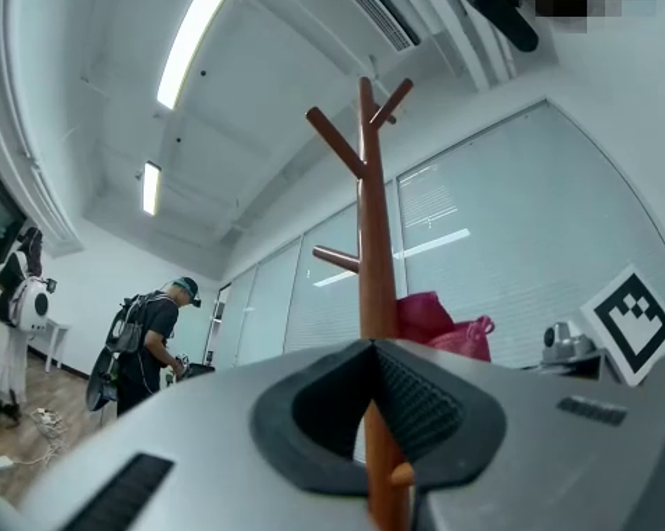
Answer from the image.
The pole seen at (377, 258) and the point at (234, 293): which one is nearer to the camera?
The pole seen at (377, 258), I think.
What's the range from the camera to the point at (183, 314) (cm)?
The depth is 319.7 cm.
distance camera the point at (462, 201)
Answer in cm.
82.8 cm.
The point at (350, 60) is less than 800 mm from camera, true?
No
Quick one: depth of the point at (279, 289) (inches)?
I'd say 74.3 in.
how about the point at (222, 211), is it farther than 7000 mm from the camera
No
